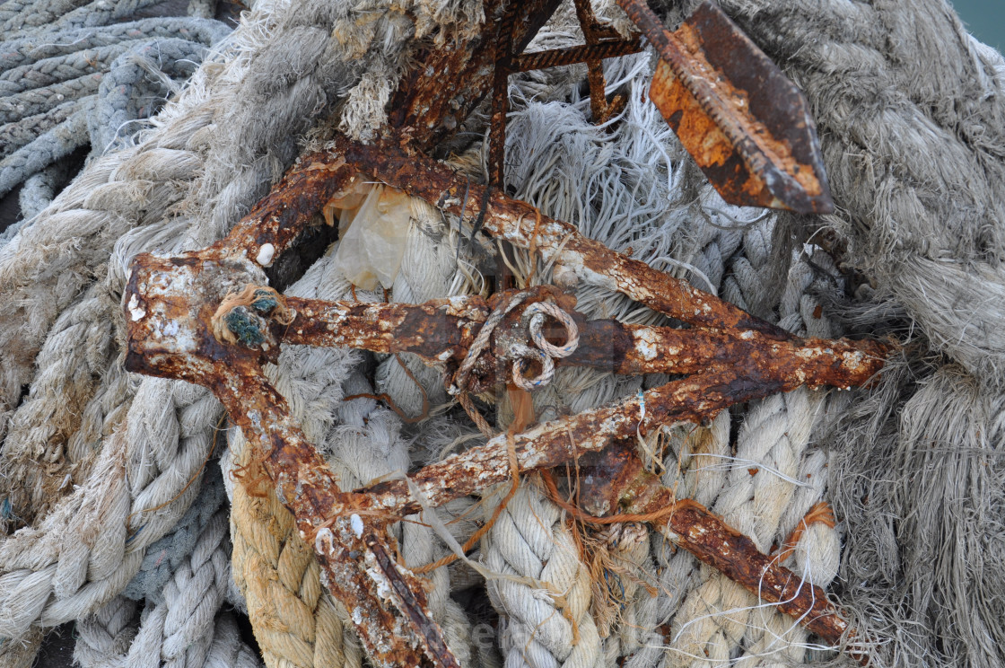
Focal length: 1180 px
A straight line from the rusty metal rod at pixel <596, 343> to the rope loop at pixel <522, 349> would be 5 centimetres long.
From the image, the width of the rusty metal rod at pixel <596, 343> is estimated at 3 centimetres.
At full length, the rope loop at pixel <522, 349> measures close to 9 centimetres.
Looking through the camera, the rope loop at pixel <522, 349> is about 75 centimetres away.
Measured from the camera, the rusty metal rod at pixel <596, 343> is 77 centimetres away.
